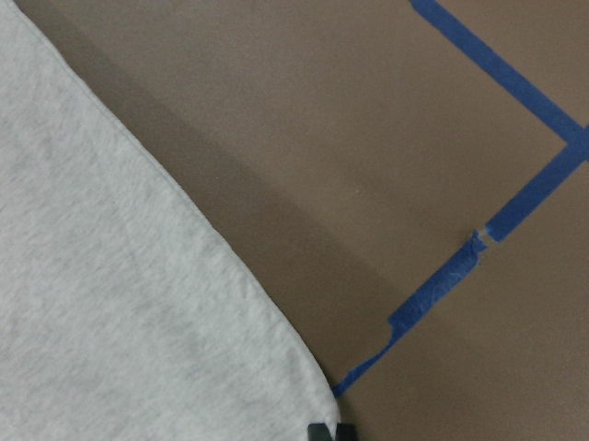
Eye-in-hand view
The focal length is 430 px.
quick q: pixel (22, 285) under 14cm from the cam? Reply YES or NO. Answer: NO.
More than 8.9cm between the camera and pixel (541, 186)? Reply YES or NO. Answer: YES.
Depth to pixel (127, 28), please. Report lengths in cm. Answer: 23cm.
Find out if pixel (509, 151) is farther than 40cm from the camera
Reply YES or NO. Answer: NO.
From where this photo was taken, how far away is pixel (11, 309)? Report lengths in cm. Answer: 21cm.
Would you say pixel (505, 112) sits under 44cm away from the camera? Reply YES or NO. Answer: YES.
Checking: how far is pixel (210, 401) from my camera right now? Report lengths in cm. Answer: 19cm.
